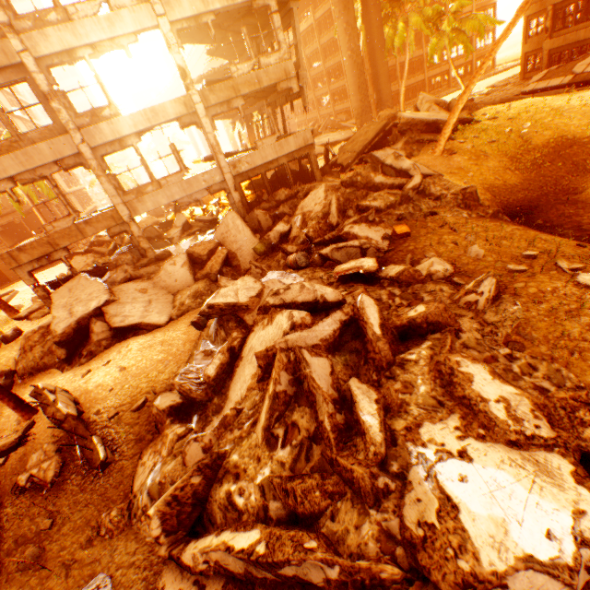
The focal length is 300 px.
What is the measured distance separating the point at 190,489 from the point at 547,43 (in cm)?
3968

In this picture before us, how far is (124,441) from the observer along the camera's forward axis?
7398 mm

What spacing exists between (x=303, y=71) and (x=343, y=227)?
32.9ft

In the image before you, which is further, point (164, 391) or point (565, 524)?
point (164, 391)

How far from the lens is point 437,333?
5551 millimetres

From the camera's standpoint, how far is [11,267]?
12219mm

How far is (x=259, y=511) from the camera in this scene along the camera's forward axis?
3.90 meters

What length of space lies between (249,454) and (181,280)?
977 cm

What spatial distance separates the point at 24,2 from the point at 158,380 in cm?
8585

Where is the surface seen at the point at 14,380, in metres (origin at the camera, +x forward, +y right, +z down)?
(12.09, -11.50, 3.49)

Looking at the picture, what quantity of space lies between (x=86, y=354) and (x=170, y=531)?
9485 millimetres

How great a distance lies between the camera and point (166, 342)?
10.2 metres

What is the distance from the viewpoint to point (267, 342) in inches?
246

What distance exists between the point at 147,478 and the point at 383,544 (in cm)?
509

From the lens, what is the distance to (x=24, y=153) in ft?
36.7

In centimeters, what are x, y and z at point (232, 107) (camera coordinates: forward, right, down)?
(1366, -288, -869)

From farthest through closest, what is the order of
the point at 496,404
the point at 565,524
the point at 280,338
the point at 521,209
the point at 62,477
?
the point at 521,209 > the point at 62,477 > the point at 280,338 > the point at 496,404 > the point at 565,524

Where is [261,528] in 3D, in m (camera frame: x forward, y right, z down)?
(3.46, -0.39, 2.74)

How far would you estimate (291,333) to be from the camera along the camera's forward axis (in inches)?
230

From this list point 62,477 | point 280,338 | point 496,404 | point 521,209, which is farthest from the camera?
point 521,209

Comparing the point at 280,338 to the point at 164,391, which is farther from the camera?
the point at 164,391

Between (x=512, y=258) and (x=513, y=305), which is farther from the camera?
(x=512, y=258)

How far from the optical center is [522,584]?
99.7 inches
